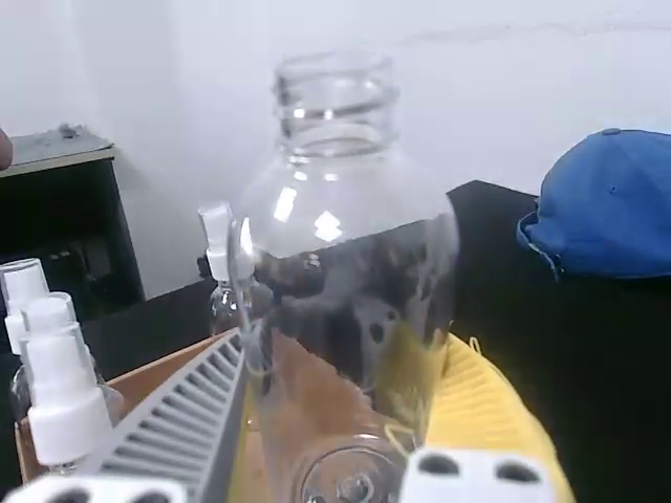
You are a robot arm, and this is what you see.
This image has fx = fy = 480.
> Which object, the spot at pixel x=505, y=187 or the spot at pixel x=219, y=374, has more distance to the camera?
the spot at pixel x=505, y=187
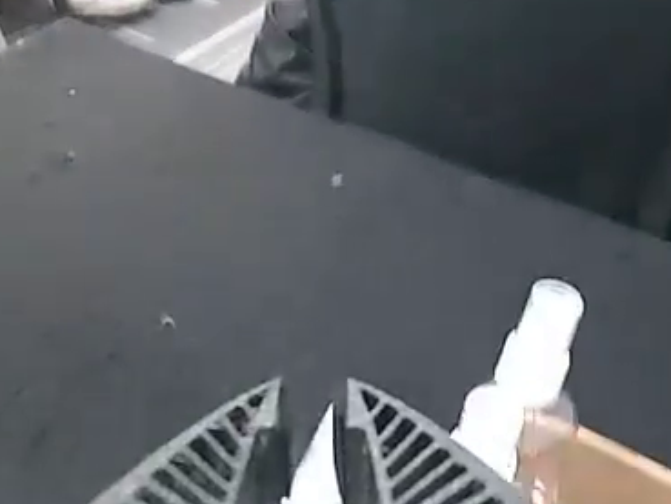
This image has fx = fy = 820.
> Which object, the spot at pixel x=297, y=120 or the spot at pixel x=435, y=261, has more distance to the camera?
the spot at pixel x=297, y=120
